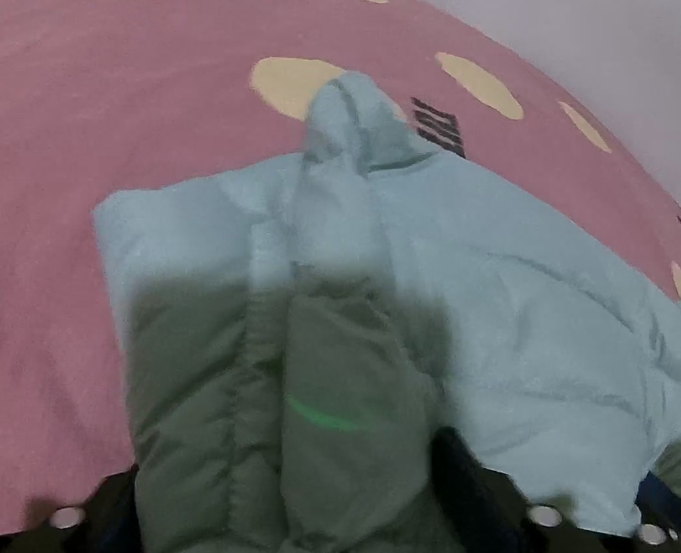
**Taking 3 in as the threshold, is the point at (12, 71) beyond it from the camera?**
yep

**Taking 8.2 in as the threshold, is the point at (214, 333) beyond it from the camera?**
nope

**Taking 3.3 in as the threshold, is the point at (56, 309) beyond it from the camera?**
yep

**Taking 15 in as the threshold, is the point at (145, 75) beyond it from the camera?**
nope

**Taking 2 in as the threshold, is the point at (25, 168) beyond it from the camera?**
yep

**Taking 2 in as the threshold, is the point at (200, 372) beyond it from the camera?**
yep

